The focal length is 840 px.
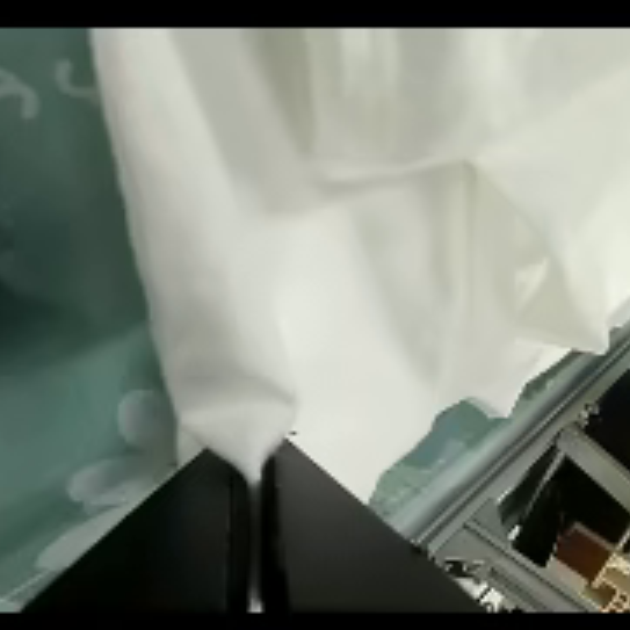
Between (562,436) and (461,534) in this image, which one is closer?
(461,534)

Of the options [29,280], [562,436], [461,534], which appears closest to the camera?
[29,280]

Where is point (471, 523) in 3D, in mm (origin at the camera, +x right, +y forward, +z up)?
(99, 533, -132)

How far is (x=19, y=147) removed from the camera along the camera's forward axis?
121 mm

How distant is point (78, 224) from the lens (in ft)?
0.448

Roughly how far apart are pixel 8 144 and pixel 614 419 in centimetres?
64.8

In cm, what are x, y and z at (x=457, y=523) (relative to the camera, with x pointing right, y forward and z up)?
(8.9, 52.3, -13.0)

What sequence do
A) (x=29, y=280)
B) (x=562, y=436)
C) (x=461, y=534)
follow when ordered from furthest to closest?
(x=562, y=436)
(x=461, y=534)
(x=29, y=280)

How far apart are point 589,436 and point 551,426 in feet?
0.313

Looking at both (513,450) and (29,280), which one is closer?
(29,280)

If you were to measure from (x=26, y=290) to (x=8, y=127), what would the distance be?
0.029m

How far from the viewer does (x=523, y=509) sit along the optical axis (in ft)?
2.246

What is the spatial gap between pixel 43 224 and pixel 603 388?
600mm

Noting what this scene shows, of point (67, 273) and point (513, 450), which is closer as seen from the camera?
point (67, 273)

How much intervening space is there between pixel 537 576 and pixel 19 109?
0.479 meters

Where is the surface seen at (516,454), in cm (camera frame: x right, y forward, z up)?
(13.5, 56.9, -9.4)

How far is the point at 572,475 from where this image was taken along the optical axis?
0.703 metres

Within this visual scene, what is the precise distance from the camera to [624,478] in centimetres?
66.6

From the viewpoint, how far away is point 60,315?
14.3 cm

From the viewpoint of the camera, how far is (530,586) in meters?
0.517

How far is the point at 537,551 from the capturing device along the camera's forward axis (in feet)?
2.319

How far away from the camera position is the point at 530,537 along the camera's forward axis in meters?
0.711

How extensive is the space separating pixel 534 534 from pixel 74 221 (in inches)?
25.49
